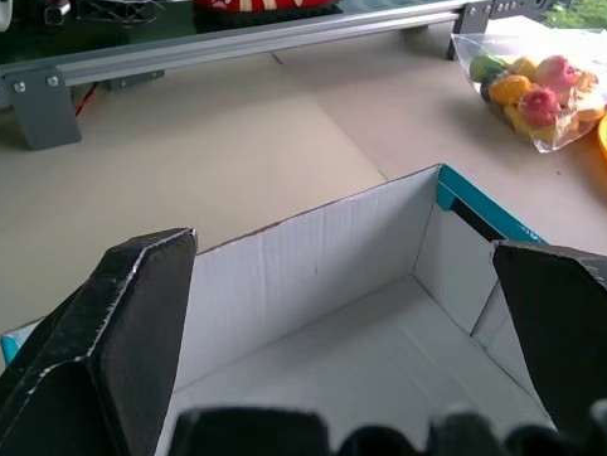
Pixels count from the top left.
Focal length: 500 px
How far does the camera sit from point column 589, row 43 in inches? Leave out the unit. 19.7
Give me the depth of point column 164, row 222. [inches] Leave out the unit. 14.7
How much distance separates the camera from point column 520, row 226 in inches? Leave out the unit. 9.5
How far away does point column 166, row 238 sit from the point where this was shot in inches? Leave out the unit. 3.3
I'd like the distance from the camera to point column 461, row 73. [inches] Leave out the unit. 22.7
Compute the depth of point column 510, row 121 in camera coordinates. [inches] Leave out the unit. 18.9
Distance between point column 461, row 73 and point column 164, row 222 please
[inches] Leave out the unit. 15.6
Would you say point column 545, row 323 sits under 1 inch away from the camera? No.
